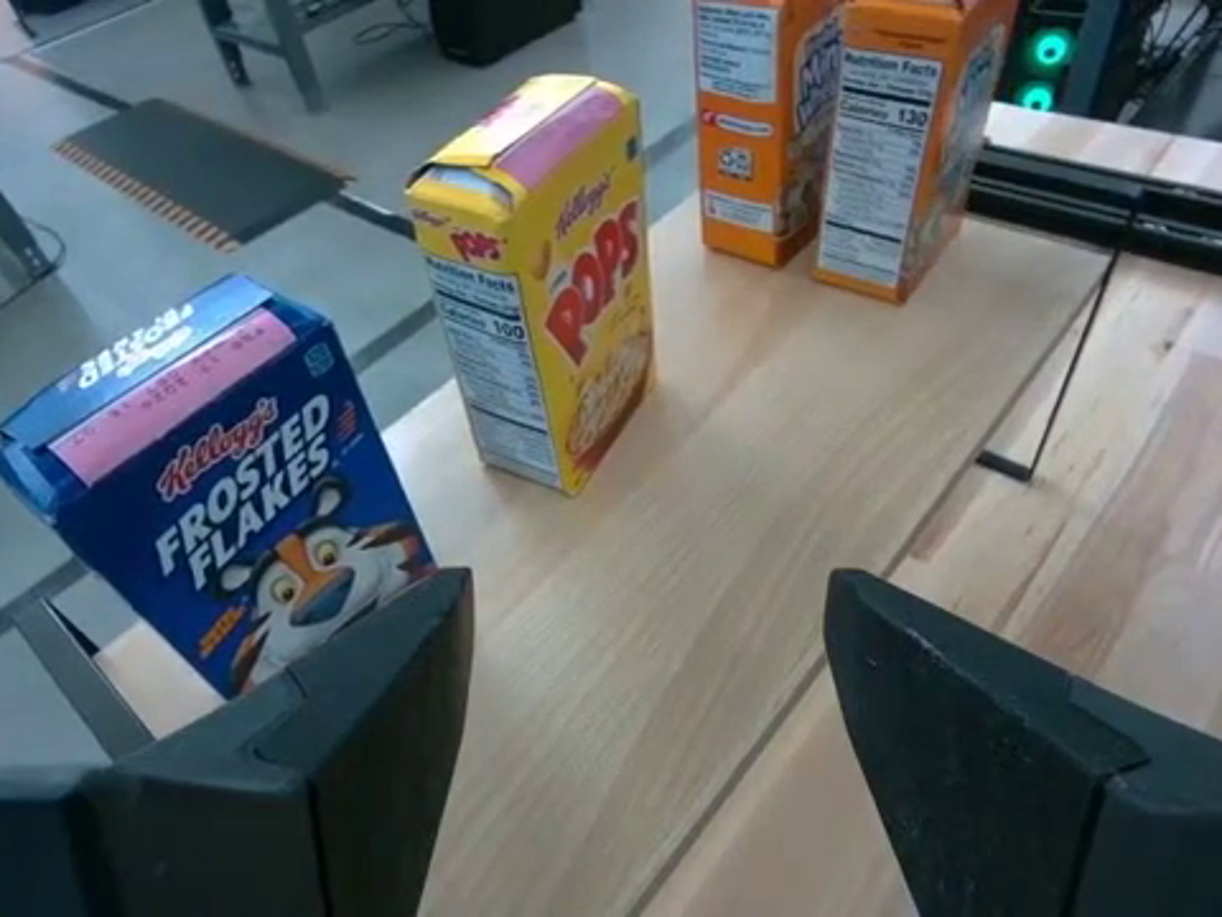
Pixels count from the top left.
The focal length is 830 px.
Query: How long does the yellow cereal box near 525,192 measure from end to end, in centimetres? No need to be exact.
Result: Roughly 13 centimetres.
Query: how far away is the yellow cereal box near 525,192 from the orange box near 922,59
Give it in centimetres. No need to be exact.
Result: Roughly 16 centimetres.
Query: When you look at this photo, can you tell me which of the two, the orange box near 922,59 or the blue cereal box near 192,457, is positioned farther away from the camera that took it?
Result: The orange box.
